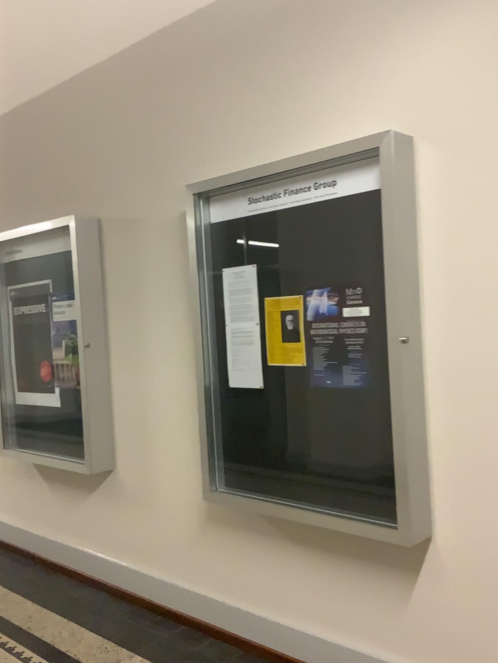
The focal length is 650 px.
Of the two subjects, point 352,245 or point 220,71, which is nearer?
point 352,245

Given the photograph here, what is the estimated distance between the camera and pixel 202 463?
126 inches

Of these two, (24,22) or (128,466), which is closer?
(128,466)

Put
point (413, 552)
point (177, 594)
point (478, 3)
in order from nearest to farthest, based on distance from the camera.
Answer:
point (478, 3) → point (413, 552) → point (177, 594)

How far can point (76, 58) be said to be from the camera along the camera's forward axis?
386 centimetres

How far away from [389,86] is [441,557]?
5.80 feet

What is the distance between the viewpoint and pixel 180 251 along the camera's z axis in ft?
10.9

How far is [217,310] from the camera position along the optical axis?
9.97 ft

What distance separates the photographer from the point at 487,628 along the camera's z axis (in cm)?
231

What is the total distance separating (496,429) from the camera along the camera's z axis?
7.38 feet

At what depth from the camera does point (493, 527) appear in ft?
7.46

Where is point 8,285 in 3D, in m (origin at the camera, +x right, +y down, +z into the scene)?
(-1.60, -0.31, 4.34)

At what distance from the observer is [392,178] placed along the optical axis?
2.40 m

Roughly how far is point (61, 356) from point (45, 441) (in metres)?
0.63

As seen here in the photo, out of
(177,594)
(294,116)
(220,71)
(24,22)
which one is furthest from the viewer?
(24,22)

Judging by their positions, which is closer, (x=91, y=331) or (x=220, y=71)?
(x=220, y=71)

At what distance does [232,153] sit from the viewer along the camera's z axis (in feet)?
9.93

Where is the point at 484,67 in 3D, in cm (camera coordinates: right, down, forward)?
(79, -89, 222)

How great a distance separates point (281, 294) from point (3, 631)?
7.57 ft

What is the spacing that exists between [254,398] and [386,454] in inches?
27.2

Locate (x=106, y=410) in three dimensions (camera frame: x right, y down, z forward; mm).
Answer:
(-816, 458, 3757)

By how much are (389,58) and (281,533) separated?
2.02 metres

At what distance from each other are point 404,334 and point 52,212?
262 centimetres
